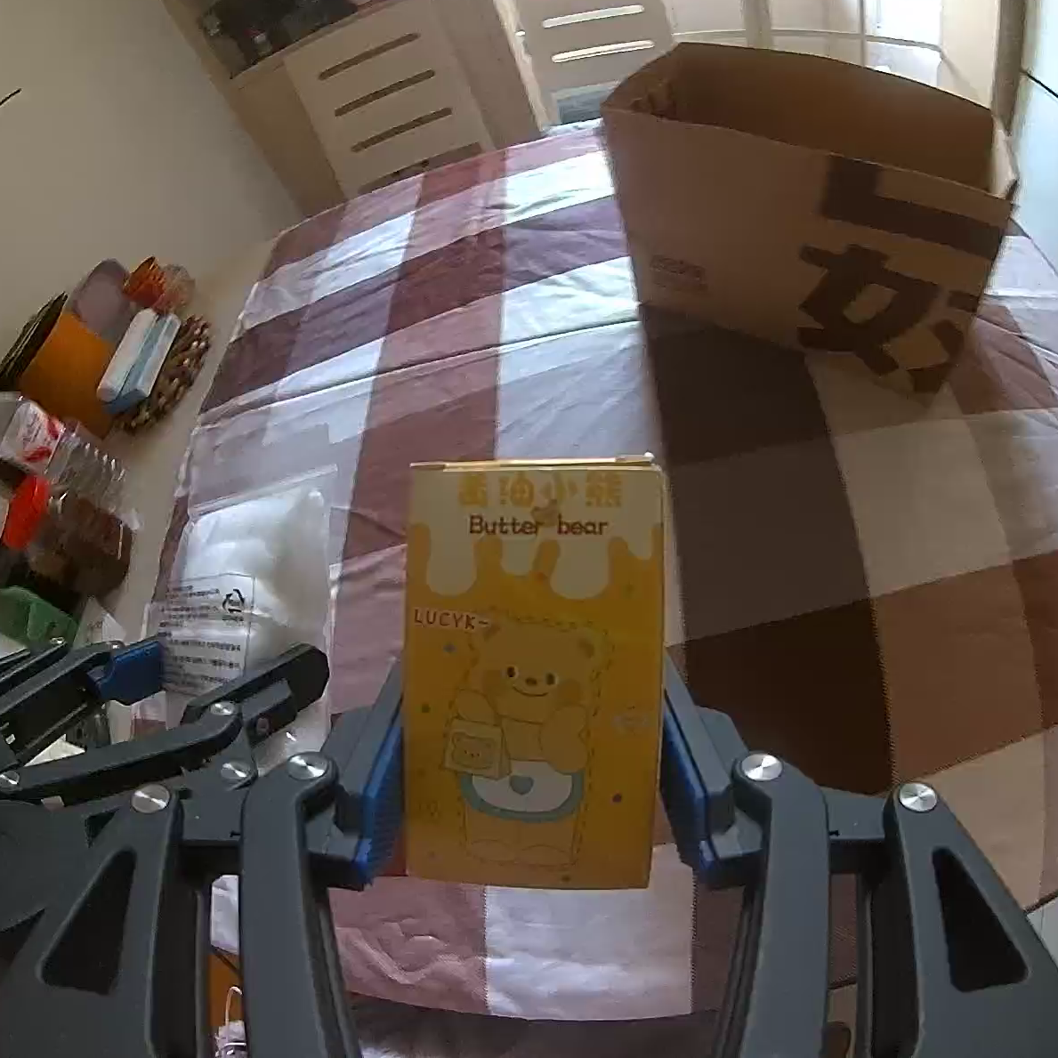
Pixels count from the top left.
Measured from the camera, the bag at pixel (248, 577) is 14.9 cm away.
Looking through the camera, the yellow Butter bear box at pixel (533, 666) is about 9.1 cm away.
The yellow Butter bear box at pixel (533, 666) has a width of 4.6 cm.
